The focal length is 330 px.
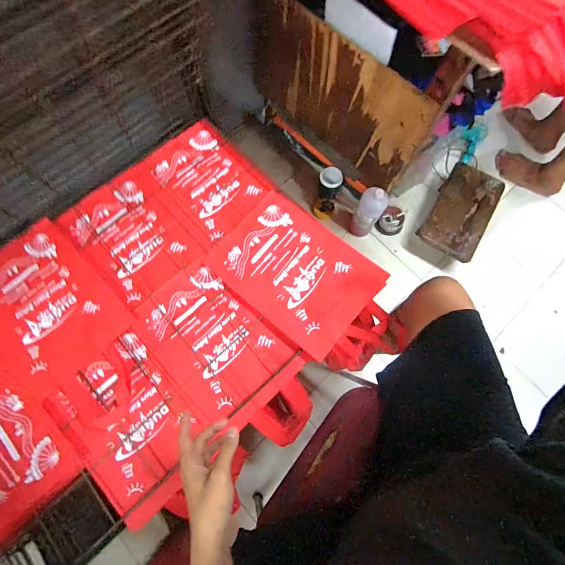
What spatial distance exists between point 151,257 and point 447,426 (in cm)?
72.5

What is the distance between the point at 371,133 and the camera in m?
0.939

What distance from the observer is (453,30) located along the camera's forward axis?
0.421 meters

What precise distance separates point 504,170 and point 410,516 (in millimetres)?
1391

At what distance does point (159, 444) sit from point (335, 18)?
3.394 feet

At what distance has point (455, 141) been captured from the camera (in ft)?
4.239

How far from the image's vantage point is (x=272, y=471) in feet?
3.220

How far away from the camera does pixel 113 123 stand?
31.12 inches

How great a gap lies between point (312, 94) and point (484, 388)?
913mm

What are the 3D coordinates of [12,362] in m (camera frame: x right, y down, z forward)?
(-0.587, 0.173, 0.715)

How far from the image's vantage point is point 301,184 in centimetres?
129.0

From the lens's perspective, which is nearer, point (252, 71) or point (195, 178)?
point (195, 178)

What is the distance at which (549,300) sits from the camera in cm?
100.5

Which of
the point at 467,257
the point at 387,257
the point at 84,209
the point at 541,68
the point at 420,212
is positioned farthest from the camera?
the point at 420,212

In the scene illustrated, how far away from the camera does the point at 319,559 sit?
50.1cm

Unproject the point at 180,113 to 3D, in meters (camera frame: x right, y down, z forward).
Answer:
(-0.273, -0.450, 0.879)

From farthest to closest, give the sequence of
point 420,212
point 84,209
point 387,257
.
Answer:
point 420,212, point 387,257, point 84,209

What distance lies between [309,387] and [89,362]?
612 millimetres

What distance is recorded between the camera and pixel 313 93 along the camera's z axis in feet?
3.286

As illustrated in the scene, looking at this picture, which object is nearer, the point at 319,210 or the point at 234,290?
the point at 234,290

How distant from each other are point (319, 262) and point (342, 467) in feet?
1.360

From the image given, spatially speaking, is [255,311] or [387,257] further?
[387,257]

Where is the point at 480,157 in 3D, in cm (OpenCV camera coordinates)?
(84.1, -53.3, 140.1)
